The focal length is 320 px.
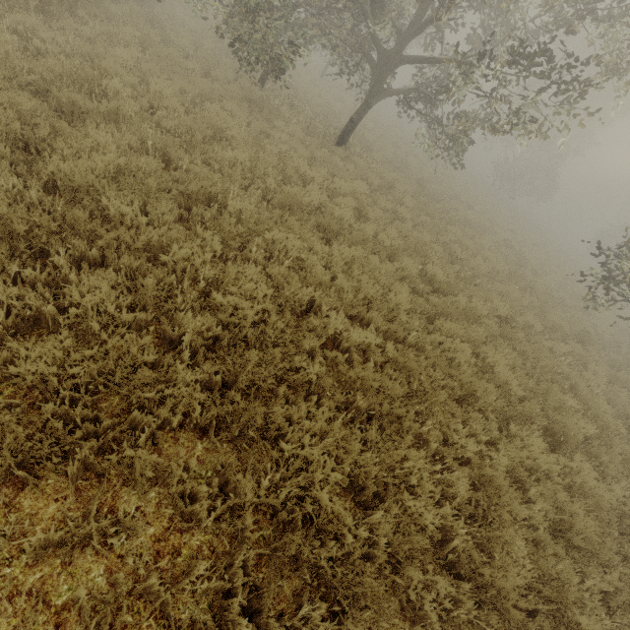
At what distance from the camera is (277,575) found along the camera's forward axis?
2723 mm

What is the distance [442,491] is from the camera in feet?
13.2

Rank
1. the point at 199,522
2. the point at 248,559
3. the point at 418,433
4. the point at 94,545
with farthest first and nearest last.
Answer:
the point at 418,433 > the point at 199,522 > the point at 248,559 > the point at 94,545

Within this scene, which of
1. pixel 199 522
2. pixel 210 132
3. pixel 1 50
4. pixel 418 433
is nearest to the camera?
pixel 199 522

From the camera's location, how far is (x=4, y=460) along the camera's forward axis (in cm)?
211

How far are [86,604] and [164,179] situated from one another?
4.91 metres

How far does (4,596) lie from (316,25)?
53.9 feet

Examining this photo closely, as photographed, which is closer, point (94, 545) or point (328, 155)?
point (94, 545)

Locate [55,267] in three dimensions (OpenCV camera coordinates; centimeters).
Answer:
(-293, -54, 356)

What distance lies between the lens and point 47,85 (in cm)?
542

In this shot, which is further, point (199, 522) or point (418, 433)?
point (418, 433)

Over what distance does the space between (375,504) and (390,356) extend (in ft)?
7.44

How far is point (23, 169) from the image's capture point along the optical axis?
3930 millimetres

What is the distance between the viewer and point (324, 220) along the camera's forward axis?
680 centimetres

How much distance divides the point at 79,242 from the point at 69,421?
1.98 metres

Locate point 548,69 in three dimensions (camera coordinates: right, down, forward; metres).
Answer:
(5.93, -6.23, 8.00)

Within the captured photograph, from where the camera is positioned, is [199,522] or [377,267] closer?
[199,522]

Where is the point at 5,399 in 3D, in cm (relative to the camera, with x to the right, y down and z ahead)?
(-255, 69, 260)

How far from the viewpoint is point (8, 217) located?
9.78 ft

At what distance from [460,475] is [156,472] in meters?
3.61

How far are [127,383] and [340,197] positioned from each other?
24.0ft

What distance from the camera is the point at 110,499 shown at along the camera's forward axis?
2512mm

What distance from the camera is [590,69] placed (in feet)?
98.4
